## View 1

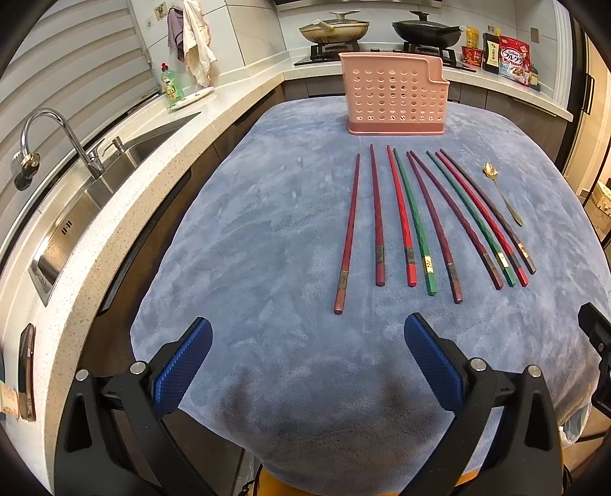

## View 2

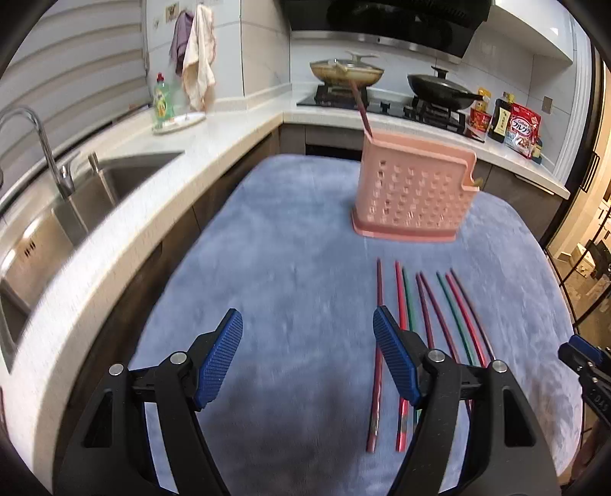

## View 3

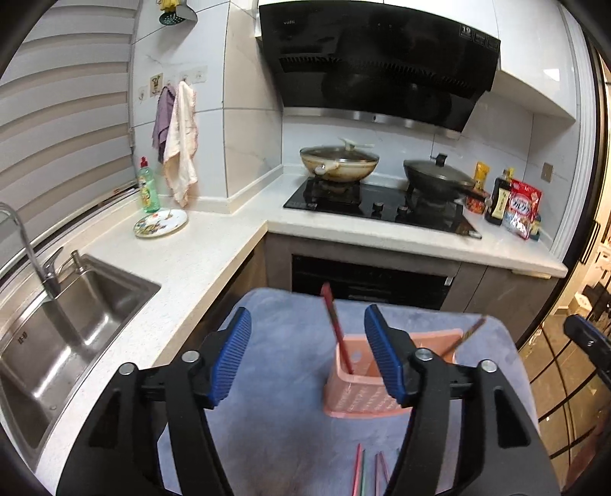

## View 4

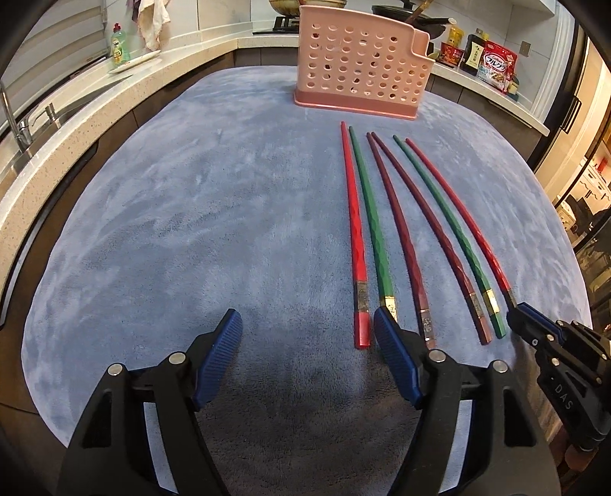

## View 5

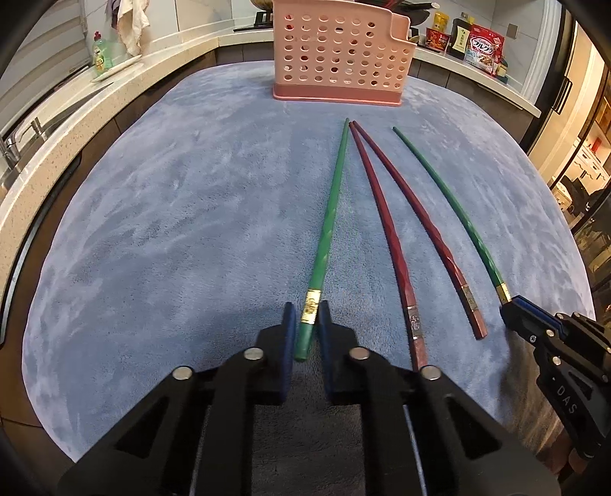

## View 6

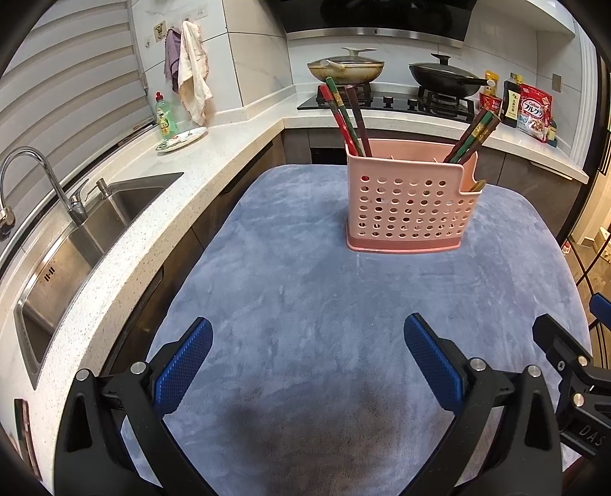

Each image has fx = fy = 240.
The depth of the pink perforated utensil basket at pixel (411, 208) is 267 millimeters.
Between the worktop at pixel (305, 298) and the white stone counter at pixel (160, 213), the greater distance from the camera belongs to the white stone counter.
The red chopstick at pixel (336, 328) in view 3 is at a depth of 254 millimeters.
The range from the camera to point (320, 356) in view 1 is 172 millimeters.
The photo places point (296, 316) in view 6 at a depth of 271 millimeters.
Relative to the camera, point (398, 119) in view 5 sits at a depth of 253 millimeters.
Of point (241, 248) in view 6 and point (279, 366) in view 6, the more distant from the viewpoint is point (241, 248) in view 6.
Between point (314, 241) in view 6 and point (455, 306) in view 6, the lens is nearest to point (455, 306) in view 6.
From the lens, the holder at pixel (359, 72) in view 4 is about 233 millimeters away.
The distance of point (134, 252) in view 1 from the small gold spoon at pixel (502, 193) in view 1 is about 537 millimeters.
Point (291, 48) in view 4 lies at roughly 554 millimeters from the camera.
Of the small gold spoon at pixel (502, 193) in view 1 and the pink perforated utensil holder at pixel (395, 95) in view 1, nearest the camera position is the small gold spoon.
